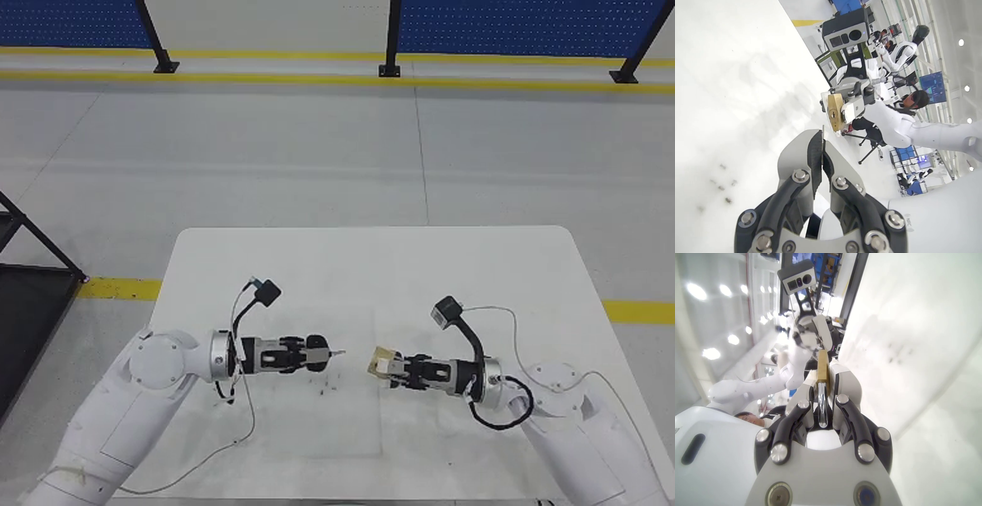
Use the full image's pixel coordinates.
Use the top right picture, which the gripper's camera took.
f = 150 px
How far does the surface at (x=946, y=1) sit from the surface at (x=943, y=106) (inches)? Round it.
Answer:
122 inches.
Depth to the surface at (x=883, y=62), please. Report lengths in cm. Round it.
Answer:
217 centimeters.
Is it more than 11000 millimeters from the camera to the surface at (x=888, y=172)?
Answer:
No.
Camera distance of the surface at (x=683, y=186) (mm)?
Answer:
147 millimeters.
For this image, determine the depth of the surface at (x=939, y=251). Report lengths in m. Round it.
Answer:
0.24 meters.
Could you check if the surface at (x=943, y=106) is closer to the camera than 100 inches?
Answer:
No.
